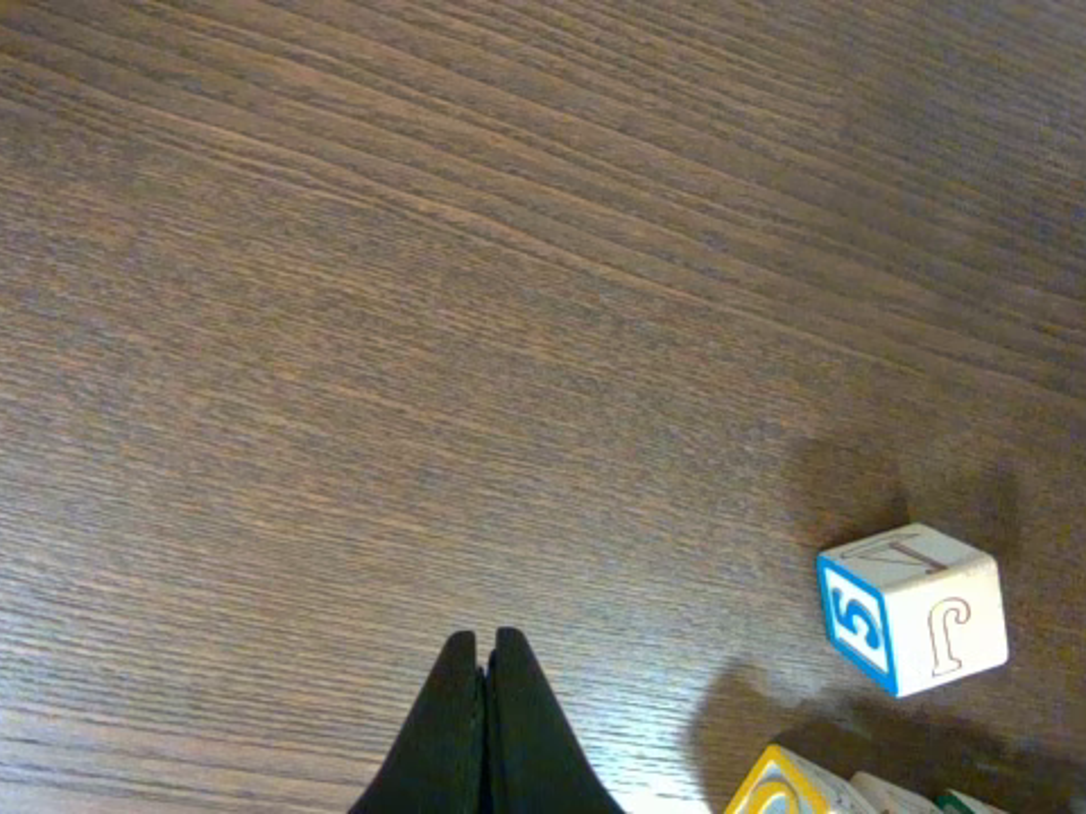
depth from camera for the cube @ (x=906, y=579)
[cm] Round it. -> 18 cm
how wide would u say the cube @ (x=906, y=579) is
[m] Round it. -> 0.04 m
